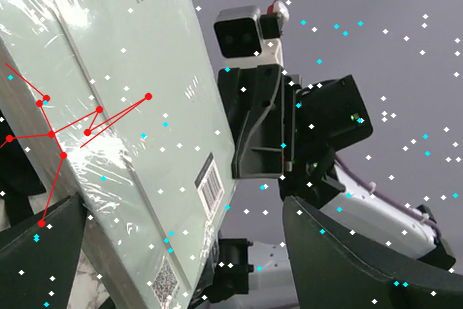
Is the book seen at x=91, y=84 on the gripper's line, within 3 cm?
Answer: no
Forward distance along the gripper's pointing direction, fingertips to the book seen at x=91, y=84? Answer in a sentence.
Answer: Along where the gripper points, the separation between its tips and the book seen at x=91, y=84 is 3.6 cm.
